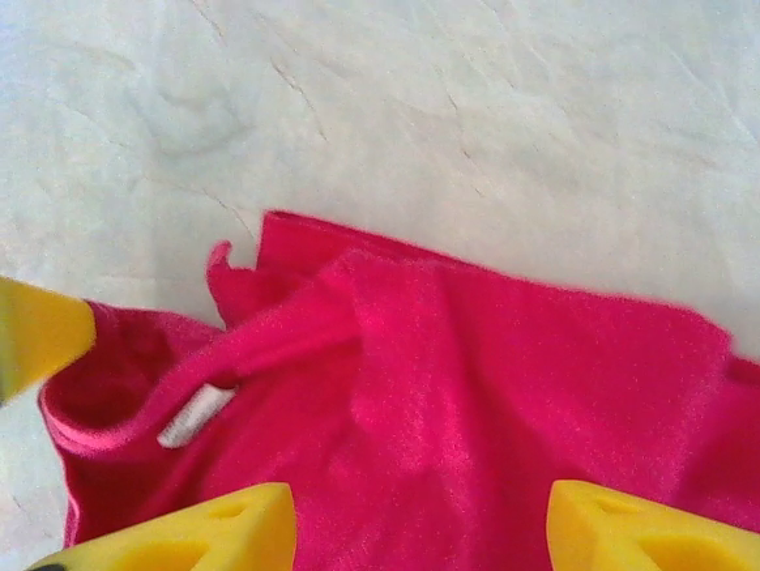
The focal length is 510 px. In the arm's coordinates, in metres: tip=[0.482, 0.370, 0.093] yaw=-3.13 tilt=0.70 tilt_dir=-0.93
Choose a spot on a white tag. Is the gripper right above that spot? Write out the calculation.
White tag: at (197, 416)
Going straight down, the gripper lands at: (500, 462)
Error right in the picture ≈ -0.104 m
Error up in the picture ≈ 0.009 m
Picture right, in the arm's axes = (cos(yaw), sin(yaw)) = (cos(-3.13), sin(-3.13)) = (-1.000, -0.012)
Picture up, in the arm's axes = (-sin(yaw), cos(yaw)) = (0.012, -1.000)
Move = error right × picture right + error up × picture up = -0.104 × (-1.000, -0.012) + 0.009 × (0.012, -1.000) = (0.104, -0.008) m
Goal = tip + move = (0.482, 0.370) + (0.104, -0.008) = (0.586, 0.362) m
Distance to move = √(0.104² + (-0.008)²) = 0.104 m
Lined up (within 0.02 m)? 0.104 ≥ 0.02, so no
